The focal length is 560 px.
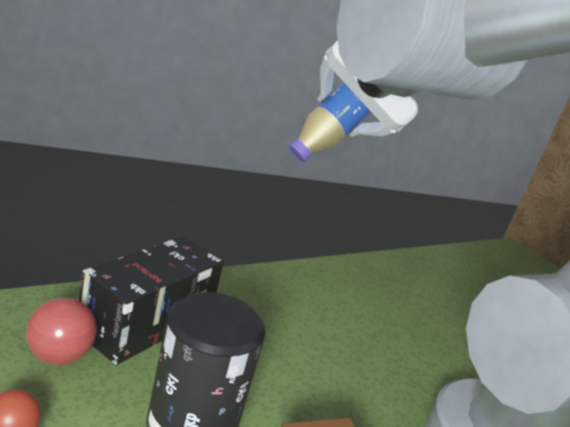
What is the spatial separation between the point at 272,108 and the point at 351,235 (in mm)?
809

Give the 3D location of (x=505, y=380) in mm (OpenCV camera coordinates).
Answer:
(173, 131, 443)

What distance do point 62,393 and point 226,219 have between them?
2.007m

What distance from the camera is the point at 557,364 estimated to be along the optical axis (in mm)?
404

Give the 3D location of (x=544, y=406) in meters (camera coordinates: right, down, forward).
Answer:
(0.190, 0.142, 0.413)

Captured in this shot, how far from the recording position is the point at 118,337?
19.08 inches

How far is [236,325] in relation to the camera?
0.410 m

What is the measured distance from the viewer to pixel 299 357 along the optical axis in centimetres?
57.4

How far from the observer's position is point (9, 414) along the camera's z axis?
0.380 meters

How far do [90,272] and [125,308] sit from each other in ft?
0.170

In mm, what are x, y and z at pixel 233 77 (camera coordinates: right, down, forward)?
(-257, -680, 2791)

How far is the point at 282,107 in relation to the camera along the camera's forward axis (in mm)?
2941

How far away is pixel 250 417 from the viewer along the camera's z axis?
48.2cm

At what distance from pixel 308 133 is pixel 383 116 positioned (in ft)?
0.478

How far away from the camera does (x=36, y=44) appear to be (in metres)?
2.460

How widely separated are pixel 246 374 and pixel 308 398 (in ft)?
0.454

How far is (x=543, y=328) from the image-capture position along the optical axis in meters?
0.415
